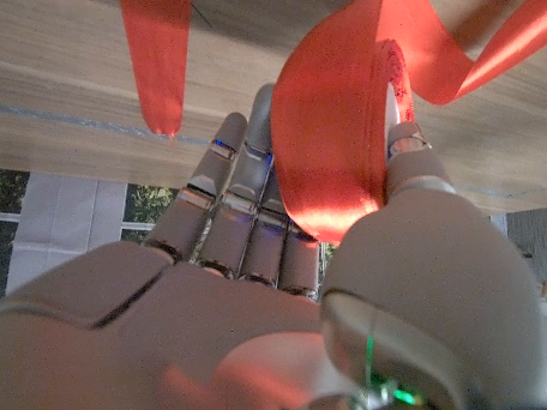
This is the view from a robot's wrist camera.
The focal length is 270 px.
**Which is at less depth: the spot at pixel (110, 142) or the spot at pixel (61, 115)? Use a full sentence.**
Checking the spot at pixel (110, 142) against the spot at pixel (61, 115), the one with less depth is the spot at pixel (61, 115).

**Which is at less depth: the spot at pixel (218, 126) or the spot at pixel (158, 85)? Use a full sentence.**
Checking the spot at pixel (218, 126) against the spot at pixel (158, 85), the one with less depth is the spot at pixel (158, 85).

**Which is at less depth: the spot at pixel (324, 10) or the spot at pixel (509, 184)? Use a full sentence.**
Checking the spot at pixel (324, 10) against the spot at pixel (509, 184), the one with less depth is the spot at pixel (324, 10).

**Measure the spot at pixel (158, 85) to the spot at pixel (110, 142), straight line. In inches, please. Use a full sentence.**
The spot at pixel (110, 142) lies at a distance from the spot at pixel (158, 85) of about 6.8 inches.

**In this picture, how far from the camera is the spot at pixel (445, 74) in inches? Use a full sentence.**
Relative to the camera, the spot at pixel (445, 74) sits at a depth of 7.6 inches.

